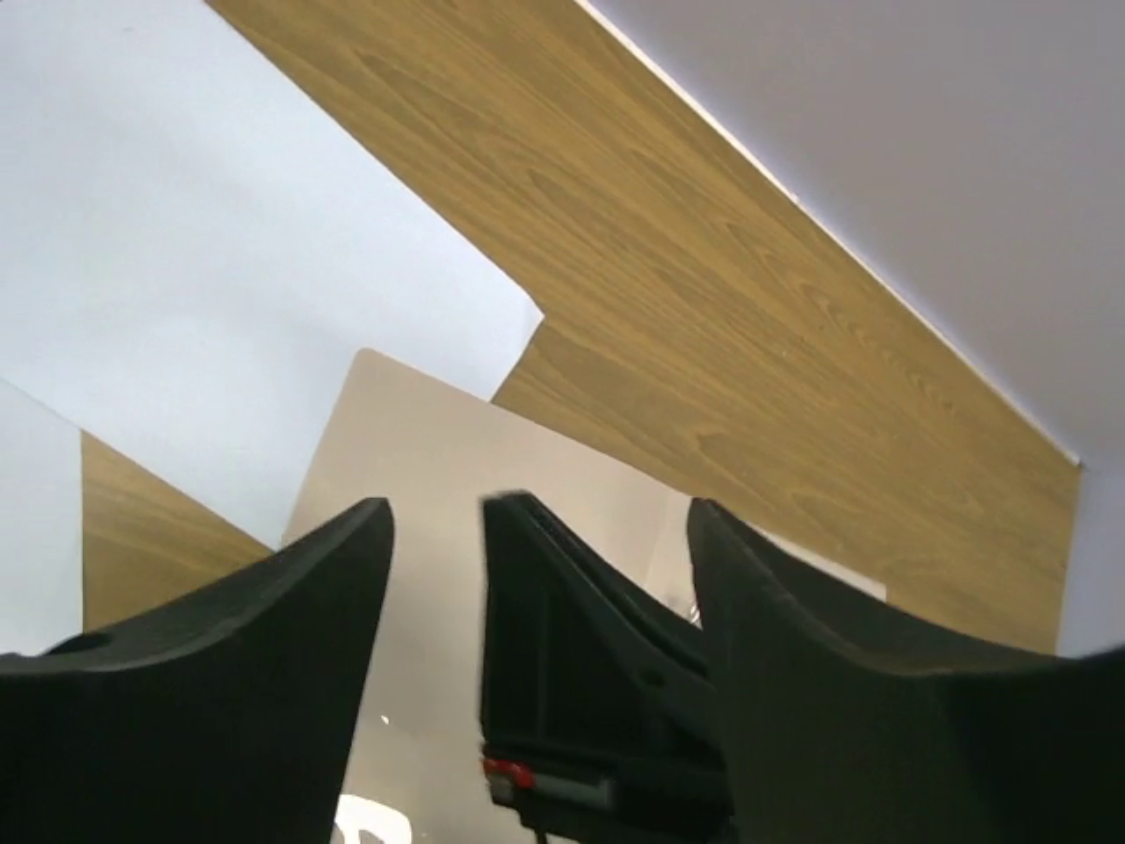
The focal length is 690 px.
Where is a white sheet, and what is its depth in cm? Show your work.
Pixel: (208, 247)
Edges: (56, 410), (323, 114)
Size in pixels = sqrt((323 - 56)**2 + (410 - 114)**2) = 399 px
Physical size ~ 20.8 cm
Depth = focal length * physical size / size in pixels = 690 * 20.8 / 399 = 36.0 cm
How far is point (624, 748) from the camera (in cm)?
20.5
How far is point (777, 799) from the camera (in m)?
0.089
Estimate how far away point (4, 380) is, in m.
0.303
